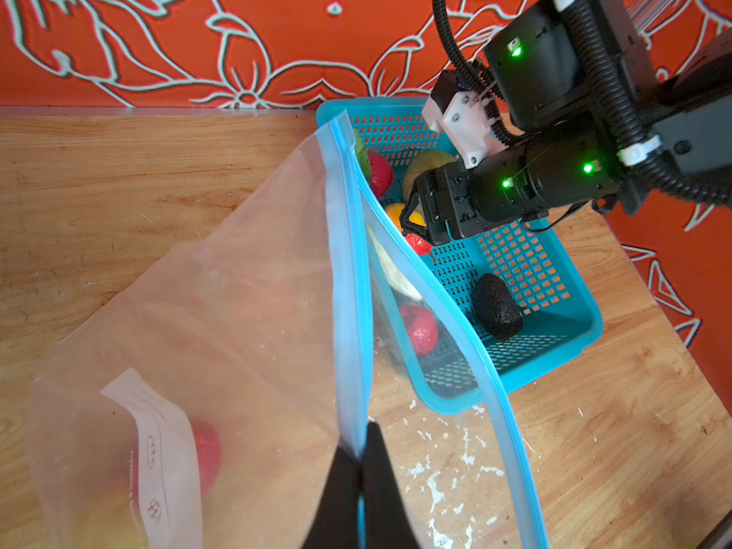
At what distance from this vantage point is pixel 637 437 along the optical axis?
0.455 metres

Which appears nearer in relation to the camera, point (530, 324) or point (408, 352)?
point (408, 352)

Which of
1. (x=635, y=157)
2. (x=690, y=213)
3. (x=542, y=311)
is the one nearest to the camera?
(x=635, y=157)

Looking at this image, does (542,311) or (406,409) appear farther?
(542,311)

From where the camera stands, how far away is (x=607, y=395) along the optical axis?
0.467 metres

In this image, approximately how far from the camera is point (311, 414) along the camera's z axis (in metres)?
0.336

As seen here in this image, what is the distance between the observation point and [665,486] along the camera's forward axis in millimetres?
437

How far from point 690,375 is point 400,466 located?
54.1cm

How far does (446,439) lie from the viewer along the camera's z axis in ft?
1.220

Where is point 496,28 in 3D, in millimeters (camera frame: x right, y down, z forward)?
(223, -395, 521)

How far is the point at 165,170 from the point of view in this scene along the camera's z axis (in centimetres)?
38.7

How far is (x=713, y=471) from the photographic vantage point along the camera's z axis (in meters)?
0.472

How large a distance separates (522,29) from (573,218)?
20.52 inches

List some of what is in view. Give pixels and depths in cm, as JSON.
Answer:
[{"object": "red berry", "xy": [206, 452], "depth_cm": 29.5}]

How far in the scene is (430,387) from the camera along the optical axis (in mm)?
289

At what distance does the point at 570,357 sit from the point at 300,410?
0.295 meters

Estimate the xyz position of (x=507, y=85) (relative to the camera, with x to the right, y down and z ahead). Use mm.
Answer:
(94, -119, 205)

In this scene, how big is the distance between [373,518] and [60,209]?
0.452 metres
